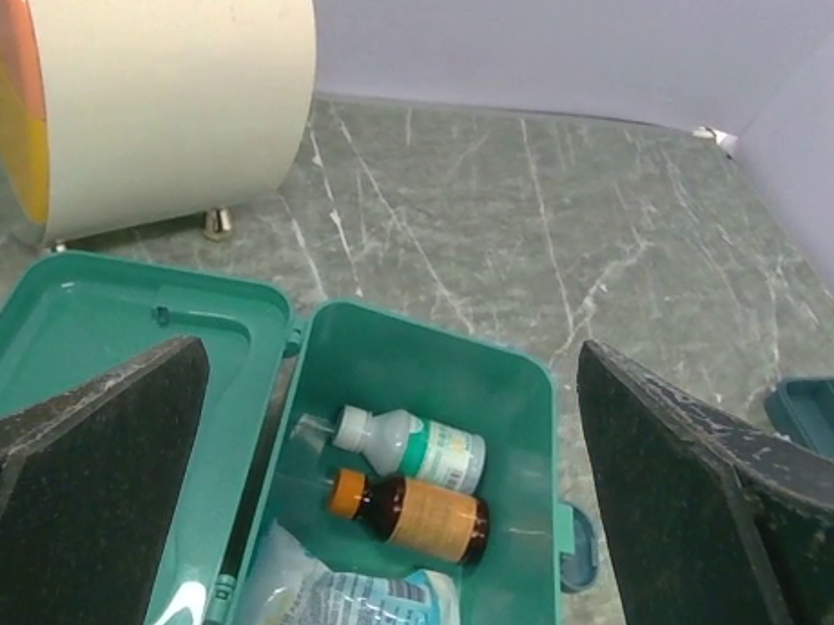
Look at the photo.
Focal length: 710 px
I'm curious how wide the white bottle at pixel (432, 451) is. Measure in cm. 3.8 cm.
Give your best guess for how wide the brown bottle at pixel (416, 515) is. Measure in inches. 1.6 in.
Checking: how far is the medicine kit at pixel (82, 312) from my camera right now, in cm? 41.3 cm.
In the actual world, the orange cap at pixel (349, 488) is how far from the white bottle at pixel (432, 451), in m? 0.061 m.
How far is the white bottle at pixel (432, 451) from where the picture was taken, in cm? 46.7 cm.
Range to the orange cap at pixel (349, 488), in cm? 43.9 cm.
